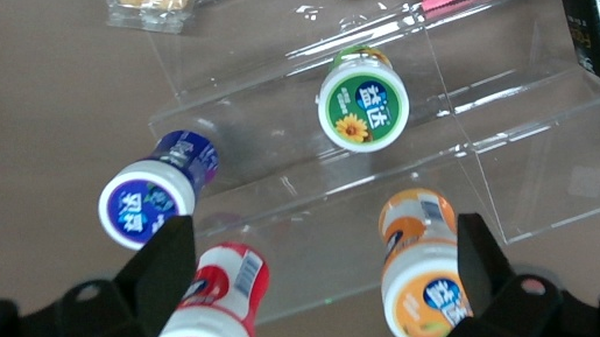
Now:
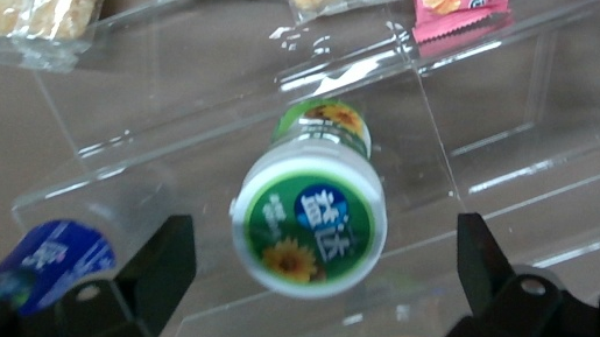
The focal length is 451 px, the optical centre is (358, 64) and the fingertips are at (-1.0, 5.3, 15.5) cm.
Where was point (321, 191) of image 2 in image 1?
[371, 85]
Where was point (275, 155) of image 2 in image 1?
[342, 67]
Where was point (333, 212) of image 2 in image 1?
[378, 98]
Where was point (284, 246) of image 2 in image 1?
[349, 119]
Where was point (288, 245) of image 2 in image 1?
[351, 118]
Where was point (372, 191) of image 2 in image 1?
[400, 85]
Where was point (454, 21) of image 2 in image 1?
out of view
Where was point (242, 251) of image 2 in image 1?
[324, 122]
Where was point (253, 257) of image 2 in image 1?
[330, 126]
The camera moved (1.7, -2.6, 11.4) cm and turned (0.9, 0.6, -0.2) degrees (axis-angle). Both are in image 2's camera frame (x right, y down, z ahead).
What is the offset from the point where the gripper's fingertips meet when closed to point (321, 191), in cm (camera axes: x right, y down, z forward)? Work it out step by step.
Match in image 1: (371, 85)
Lens distortion: small
With the camera's turn undone = (371, 85) rotated by (-0.9, -0.6, 0.2) degrees = (366, 92)
Disparity in y = 92 - 191 = -99 px
Pixels from centre = 92 - 64 = 28 px
Depth = (focal length · move down - pixels from centre · move ahead) / disparity = (451 · (-2.6) - 28 · 11.4) / (-99) = (-1172.6 - 319.2) / (-99) = -1491.8 / (-99) = 15.1 cm
Right of the camera = (x - centre x) · depth / focal length = (321 - 358) · 15.1 / 451 = -1.2 cm
Down from the camera = (y - centre y) · depth / focal length = (191 - 64) · 15.1 / 451 = 4.3 cm
From the fingertips = (right, down, depth) - fingertips = (-1.2, 4.3, 15.1) - (-1.0, 5.3, 15.5) = (-0.2, -1.0, -0.4) cm
Would closing now pinch that exact spot? maybe
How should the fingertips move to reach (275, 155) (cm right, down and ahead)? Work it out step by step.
Match in image 1: (342, 67)
Lens distortion: small
With the camera's turn undone = (342, 67) rotated by (-0.9, -0.6, 0.2) degrees = (337, 74)
Disparity in y = 74 - 155 = -81 px
Pixels from centre = 74 - 64 = 10 px
Depth = (focal length · move down - pixels from centre · move ahead) / disparity = (451 · (-2.6) - 10 · 11.4) / (-81) = (-1172.6 - 114) / (-81) = -1286.6 / (-81) = 15.9 cm
Right of the camera = (x - centre x) · depth / focal length = (275 - 358) · 15.9 / 451 = -2.9 cm
Down from the camera = (y - centre y) · depth / focal length = (155 - 64) · 15.9 / 451 = 3.2 cm
From the fingertips = (right, down, depth) - fingertips = (-2.9, 3.2, 15.9) - (-1.0, 5.3, 15.5) = (-1.9, -2.1, 0.4) cm
Would closing now pinch that exact spot? no
